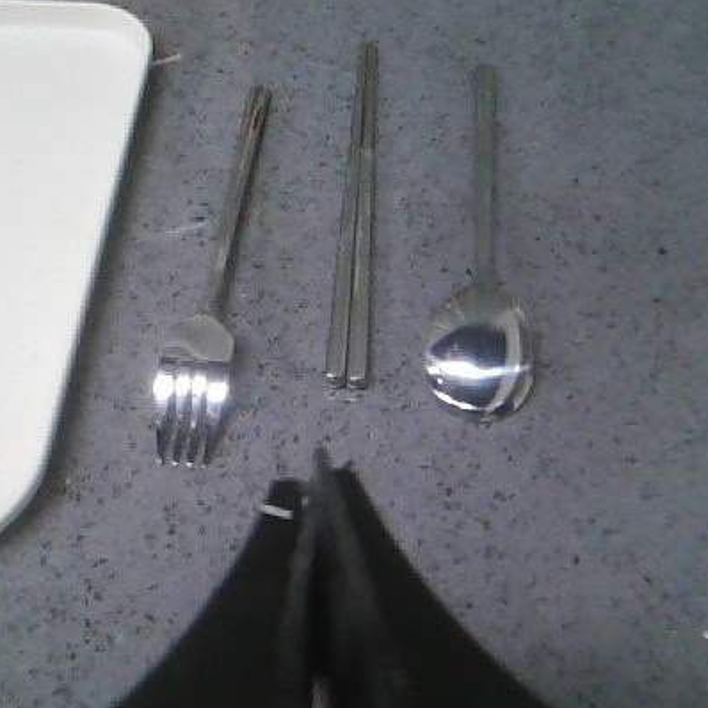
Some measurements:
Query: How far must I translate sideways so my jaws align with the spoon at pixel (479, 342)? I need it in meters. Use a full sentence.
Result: Compared with the fingertips, the spoon at pixel (479, 342) sits off to the side by 0.06 meters to the right.
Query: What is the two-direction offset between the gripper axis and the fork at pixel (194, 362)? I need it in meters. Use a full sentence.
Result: The in-plane displacement from the gripper axis to the fork at pixel (194, 362) amounts to 0.04 meters to the left and 0.05 meters down.
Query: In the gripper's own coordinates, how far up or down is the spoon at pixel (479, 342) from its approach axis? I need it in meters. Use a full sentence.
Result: The up/down offset of the spoon at pixel (479, 342) from the tool axis, in the tool frame, is 0.05 meters down.
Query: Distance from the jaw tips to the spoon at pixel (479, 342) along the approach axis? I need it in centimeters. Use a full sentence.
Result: In the pointing direction, the distance still to close between the jaws and the spoon at pixel (479, 342) is 18 centimeters.
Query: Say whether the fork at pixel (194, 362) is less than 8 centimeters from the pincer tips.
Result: no
